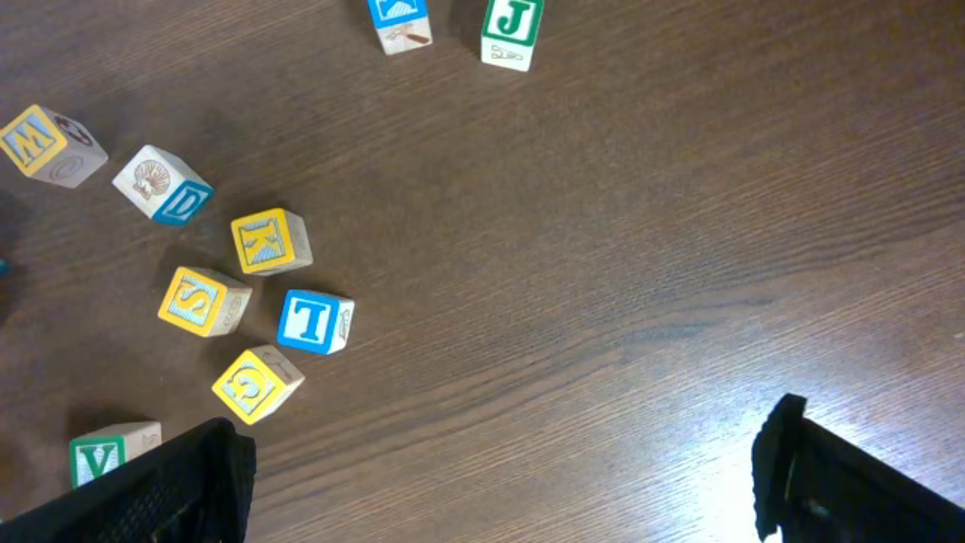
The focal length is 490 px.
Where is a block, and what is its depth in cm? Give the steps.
Location: (159, 181)
Endpoints: (142, 210), (184, 164)
Apparent size = sqrt((184 - 142)^2 + (210 - 164)^2) = 62 px
Real size: about 3.3 cm
Distance = focal length * real size / apparent size = 490 * 3.3 / 62 = 26.1 cm
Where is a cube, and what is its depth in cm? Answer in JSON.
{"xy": [205, 299], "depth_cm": 26.6}
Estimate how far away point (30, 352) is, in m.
0.30
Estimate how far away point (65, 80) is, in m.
0.30
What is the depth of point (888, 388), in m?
0.29
